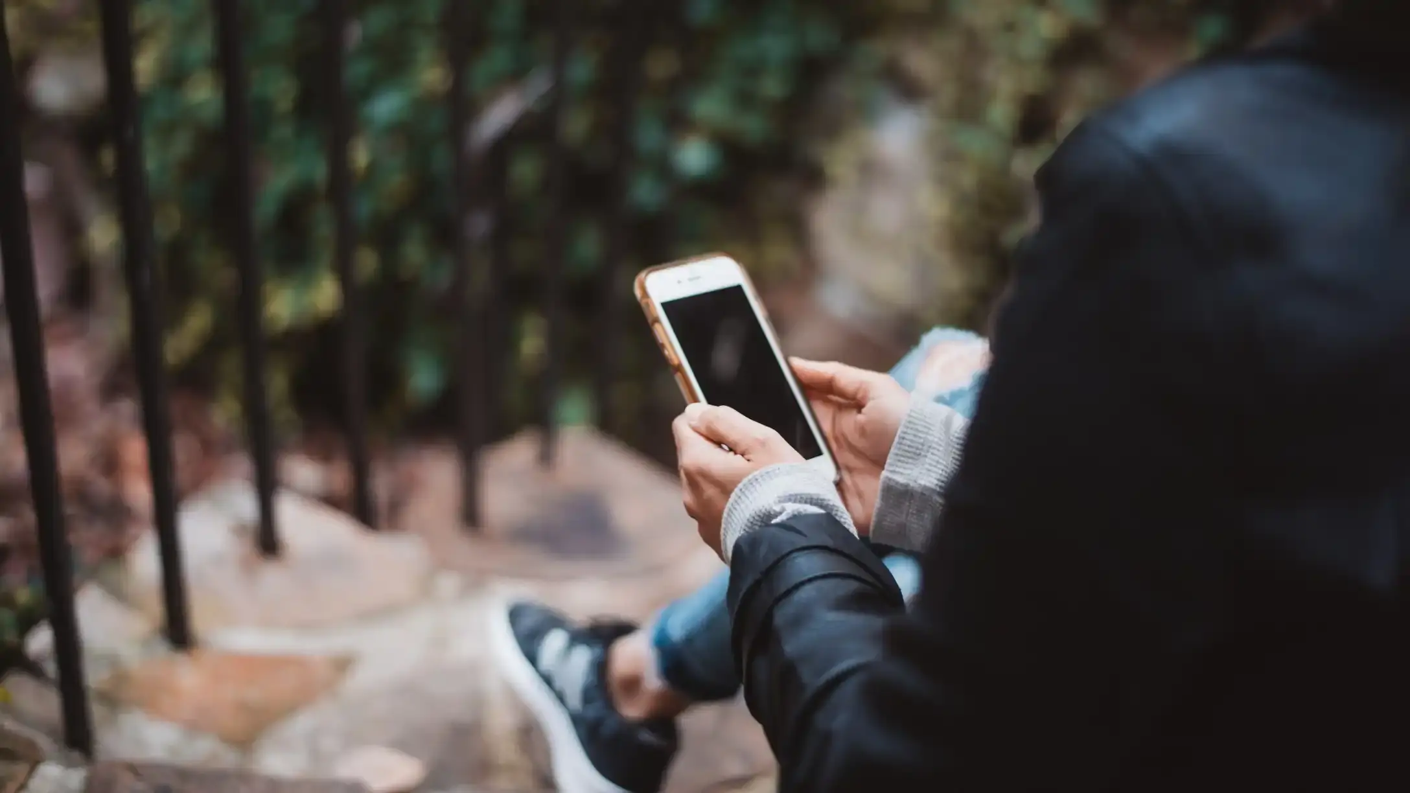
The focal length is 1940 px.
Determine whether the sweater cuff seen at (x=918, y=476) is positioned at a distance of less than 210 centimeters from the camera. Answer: Yes.
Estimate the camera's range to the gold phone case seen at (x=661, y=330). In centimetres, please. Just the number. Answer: 108.3
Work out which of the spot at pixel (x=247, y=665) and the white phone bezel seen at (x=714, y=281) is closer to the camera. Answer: white phone bezel seen at (x=714, y=281)
